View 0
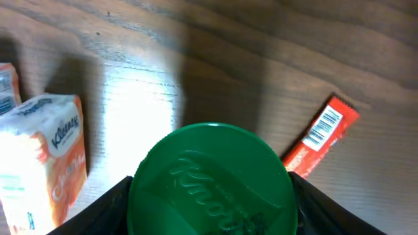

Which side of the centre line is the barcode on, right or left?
Right

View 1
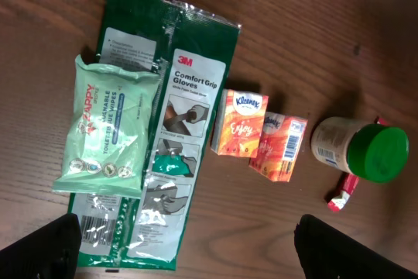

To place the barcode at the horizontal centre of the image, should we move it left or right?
Right

